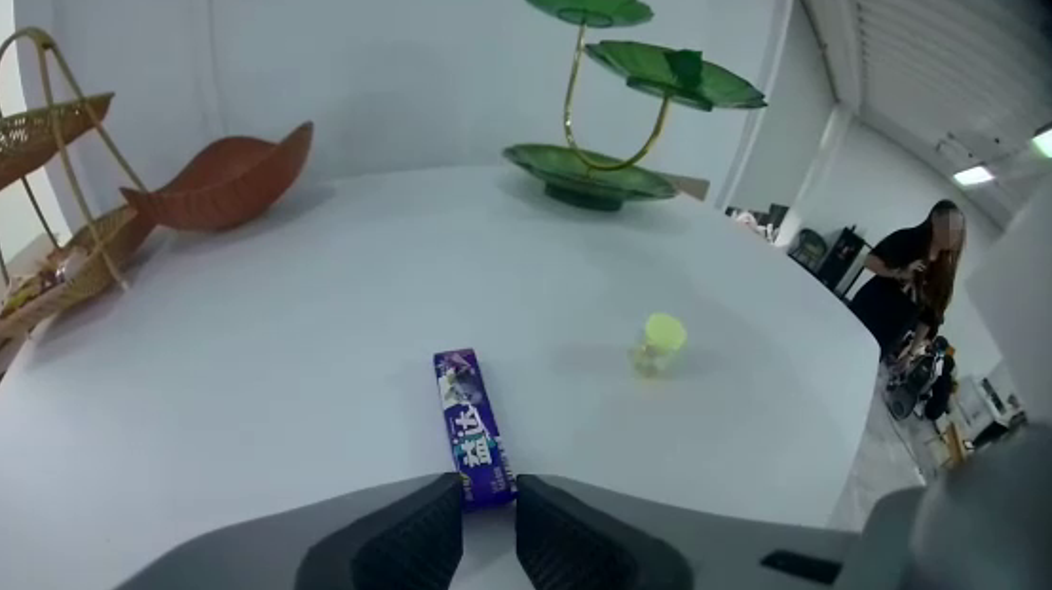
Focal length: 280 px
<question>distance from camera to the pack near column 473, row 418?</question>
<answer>It's about 11.7 centimetres away.</answer>
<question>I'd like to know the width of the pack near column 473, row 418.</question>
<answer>Approximately 1.9 centimetres.</answer>
